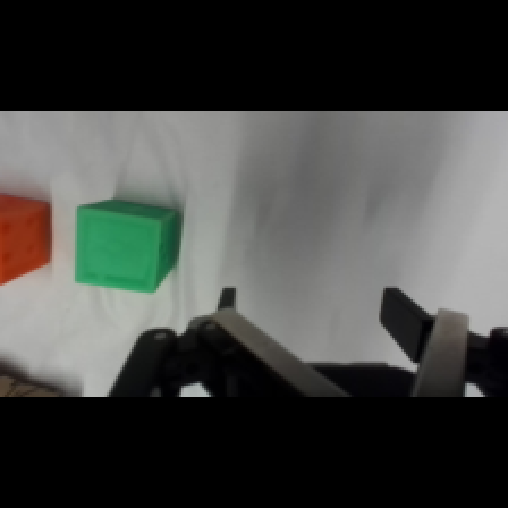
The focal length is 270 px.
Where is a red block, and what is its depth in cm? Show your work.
Pixel: (26, 225)
Endpoints: (24, 200), (24, 273)
Span in pixels = 273 − 200 = 73 px
Real span ≈ 5.5 cm
Distance from the camera = focal length × real span ÷ span in pixels = 270 × 5.5 ÷ 73 = 20.3 cm
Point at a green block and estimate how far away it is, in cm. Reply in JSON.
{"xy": [121, 243], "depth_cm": 18.1}
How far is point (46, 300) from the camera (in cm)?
24.2
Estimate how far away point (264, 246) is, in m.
0.238
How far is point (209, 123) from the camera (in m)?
0.213
